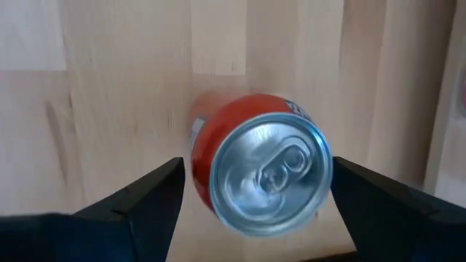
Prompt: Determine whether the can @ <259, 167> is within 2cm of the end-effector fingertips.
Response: no

